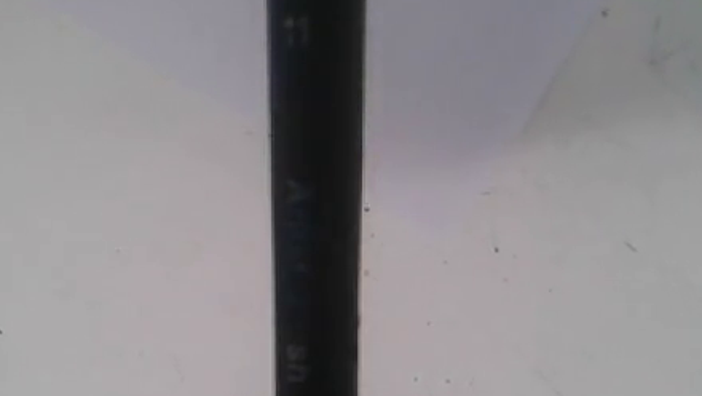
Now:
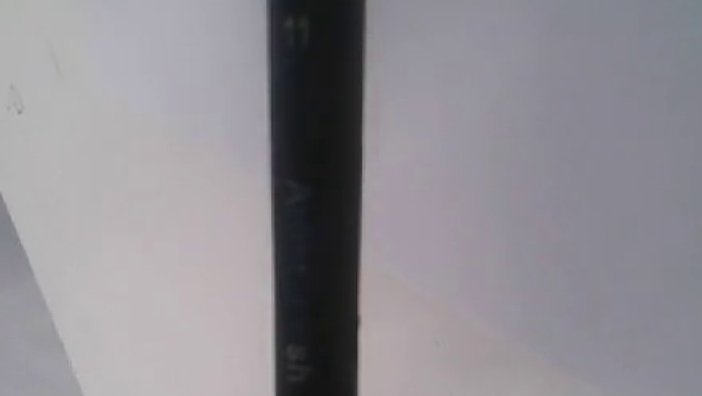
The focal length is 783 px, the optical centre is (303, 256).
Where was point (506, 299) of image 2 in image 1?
[231, 163]
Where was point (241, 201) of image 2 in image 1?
[6, 73]
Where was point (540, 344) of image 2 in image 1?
[254, 194]
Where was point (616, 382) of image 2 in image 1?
hidden
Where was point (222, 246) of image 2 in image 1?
out of view
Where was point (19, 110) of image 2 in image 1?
out of view
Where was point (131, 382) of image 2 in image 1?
out of view
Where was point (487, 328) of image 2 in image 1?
[218, 183]
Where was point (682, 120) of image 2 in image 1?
hidden
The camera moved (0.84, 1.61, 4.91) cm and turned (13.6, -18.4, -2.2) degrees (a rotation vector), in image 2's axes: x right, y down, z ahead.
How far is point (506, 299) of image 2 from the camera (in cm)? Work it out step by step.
Same point in image 1: (231, 163)
Lens distortion: small
Without the rotation = (231, 163) rotated by (-13.6, 18.4, 2.2) degrees = (487, 354)
Shift in y = 354 - 299 = 55 px
Pixels from centre = 354 - 256 = 98 px
Depth = (focal length * move down - pixels from centre * move ahead) / shift = (783 * 1.61 - 98 * 4.91) / 55 = (1260.63 - 481.18) / 55 = 779.45 / 55 = 14.2 cm
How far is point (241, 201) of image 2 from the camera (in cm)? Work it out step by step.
Same point in image 1: (6, 73)
Lens distortion: small
Without the rotation = (6, 73) rotated by (-13.6, 18.4, 2.2) degrees = (279, 263)
Shift in y = 263 - 201 = 62 px
Pixels from centre = 263 - 256 = 7 px
Depth = (focal length * move down - pixels from centre * move ahead) / shift = (783 * 1.61 - 7 * 4.91) / 62 = (1260.63 - 34.37) / 62 = 1226.26 / 62 = 19.8 cm
